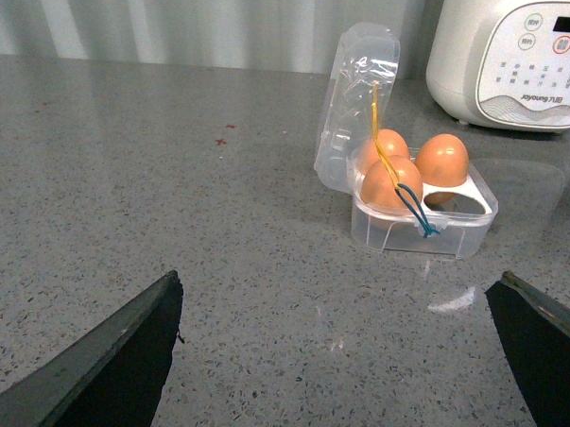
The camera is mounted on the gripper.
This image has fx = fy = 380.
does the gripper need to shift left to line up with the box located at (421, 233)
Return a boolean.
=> false
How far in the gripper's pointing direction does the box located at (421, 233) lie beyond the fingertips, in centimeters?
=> 13.1 centimeters
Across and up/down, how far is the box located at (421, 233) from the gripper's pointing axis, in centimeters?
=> right 7.1 centimeters, down 7.3 centimeters
